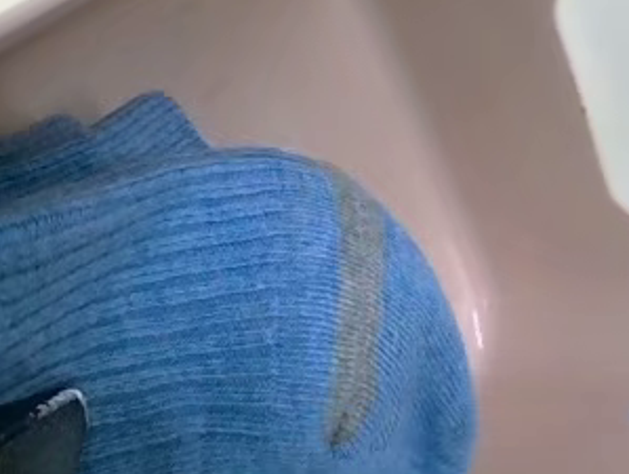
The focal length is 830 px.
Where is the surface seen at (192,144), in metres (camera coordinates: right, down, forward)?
(-0.022, -0.016, 0.151)

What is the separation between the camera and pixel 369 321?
13.7cm

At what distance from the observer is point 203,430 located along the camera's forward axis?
0.116 meters

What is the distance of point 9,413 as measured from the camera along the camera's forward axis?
0.278ft

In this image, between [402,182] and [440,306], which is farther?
[402,182]

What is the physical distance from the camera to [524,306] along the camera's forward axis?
0.258m

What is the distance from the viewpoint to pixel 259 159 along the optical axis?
12.1 centimetres

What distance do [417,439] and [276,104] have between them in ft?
0.311

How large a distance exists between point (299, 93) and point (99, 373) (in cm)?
12.2

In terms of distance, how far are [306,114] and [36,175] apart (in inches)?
3.82

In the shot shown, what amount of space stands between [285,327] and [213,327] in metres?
0.012

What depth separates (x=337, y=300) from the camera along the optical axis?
0.432ft

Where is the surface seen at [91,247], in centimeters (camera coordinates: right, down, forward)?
(-2.8, 0.1, 10.3)

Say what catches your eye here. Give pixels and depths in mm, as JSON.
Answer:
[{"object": "blue socks", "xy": [108, 439], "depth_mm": 106}]

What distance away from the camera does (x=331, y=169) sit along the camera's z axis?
0.436 feet

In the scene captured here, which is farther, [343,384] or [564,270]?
[564,270]

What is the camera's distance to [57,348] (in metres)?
0.099

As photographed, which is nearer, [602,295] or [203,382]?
[203,382]
